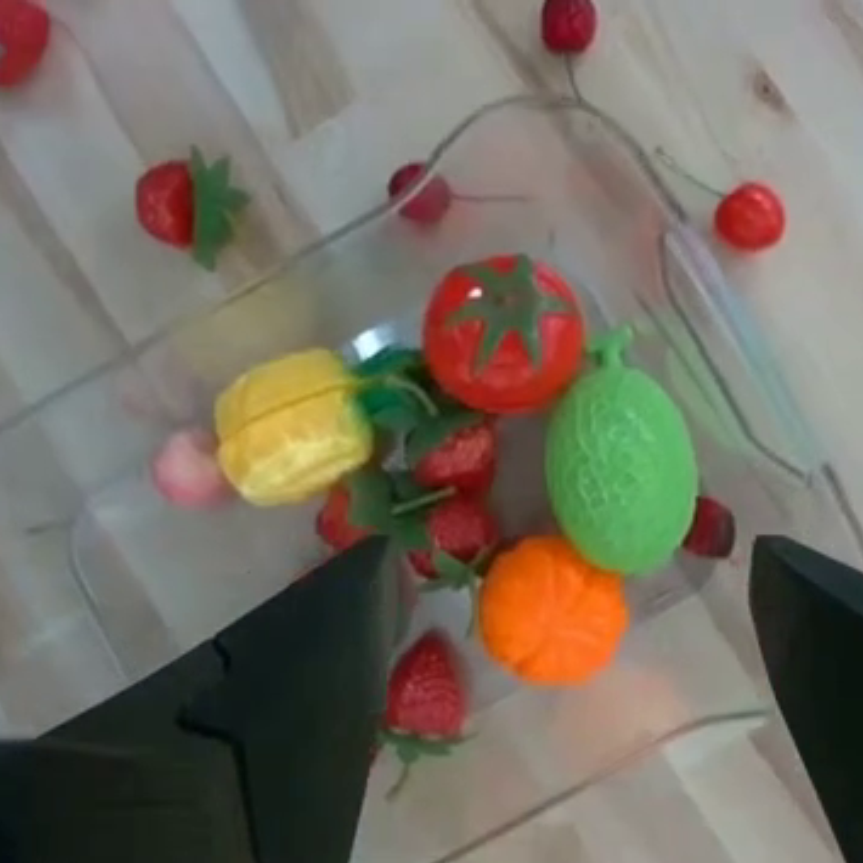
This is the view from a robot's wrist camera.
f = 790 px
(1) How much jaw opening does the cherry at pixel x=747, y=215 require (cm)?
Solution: Around 3 cm, I'd say.
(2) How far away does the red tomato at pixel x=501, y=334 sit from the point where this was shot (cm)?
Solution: Close to 25 cm.
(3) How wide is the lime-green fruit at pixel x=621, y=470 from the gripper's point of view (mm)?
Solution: Probably around 50 mm.
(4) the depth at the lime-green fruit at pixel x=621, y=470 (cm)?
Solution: The camera is 25 cm from the lime-green fruit at pixel x=621, y=470.
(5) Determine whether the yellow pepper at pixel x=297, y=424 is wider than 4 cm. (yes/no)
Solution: yes
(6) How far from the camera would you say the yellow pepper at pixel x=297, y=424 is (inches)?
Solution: Roughly 10 in from the viewpoint.
